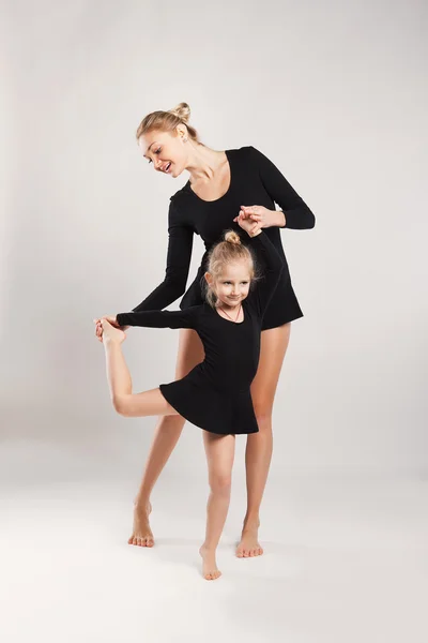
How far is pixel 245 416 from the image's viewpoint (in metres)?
3.18

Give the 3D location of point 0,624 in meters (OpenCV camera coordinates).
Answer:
(-0.63, 0.90, 2.79)

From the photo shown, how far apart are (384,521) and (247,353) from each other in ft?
3.43

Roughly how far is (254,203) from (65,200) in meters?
1.91

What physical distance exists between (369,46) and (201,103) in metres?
0.96

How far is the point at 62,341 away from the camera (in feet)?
16.5

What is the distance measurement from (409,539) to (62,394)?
2.17 m

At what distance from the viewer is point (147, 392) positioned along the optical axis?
3.14m

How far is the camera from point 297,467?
4410 mm

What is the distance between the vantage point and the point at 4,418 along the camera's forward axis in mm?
4879

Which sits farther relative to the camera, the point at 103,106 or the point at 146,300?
the point at 103,106

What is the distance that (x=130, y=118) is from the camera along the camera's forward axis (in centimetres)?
491

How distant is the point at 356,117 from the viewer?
5.06 m

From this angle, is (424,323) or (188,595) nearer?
(188,595)

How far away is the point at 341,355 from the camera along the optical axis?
510 centimetres

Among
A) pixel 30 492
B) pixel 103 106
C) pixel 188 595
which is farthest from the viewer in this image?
pixel 103 106

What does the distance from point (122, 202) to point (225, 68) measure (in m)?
0.89

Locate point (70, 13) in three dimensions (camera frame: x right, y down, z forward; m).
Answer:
(-0.74, -1.58, 4.85)

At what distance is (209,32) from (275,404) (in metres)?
1.98

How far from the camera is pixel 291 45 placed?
498 cm

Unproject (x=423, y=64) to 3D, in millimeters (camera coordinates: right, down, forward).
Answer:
(1135, -1391, 5109)

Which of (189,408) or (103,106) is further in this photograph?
(103,106)

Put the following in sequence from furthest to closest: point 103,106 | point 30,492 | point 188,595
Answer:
1. point 103,106
2. point 30,492
3. point 188,595
